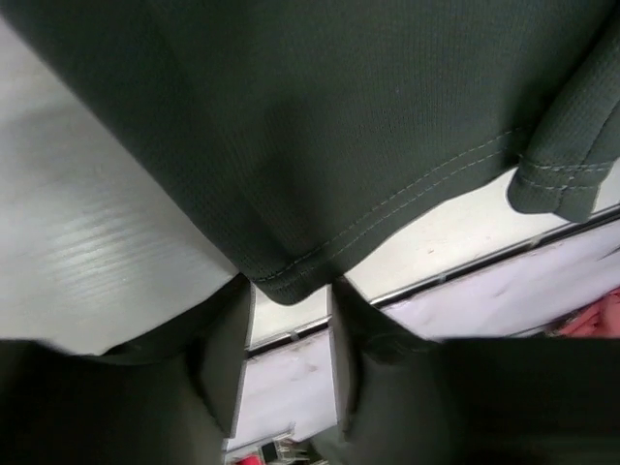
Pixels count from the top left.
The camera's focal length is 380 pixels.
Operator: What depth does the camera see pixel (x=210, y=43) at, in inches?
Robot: 2.6 in.
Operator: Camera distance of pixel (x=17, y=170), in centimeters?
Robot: 7.9 cm.
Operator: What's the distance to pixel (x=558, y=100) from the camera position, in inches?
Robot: 4.1 in.
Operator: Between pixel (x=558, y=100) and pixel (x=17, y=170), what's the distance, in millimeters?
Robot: 135 mm.
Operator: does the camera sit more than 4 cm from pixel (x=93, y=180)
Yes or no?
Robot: Yes.
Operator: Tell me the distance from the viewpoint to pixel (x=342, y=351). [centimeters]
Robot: 9.4 cm.
